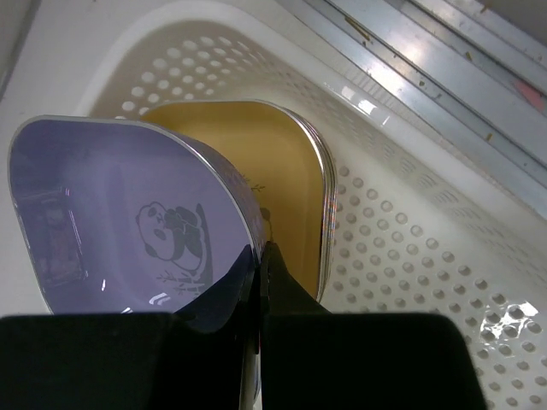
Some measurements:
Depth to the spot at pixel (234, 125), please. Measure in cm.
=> Estimated at 20.8 cm.
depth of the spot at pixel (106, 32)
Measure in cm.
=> Roughly 30.3 cm from the viewpoint.
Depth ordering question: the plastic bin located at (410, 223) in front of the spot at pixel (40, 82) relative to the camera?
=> yes
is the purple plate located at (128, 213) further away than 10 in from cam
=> no
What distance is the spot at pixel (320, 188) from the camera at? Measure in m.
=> It's about 0.195 m away.
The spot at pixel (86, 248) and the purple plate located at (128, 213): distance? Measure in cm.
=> Around 3.5 cm.
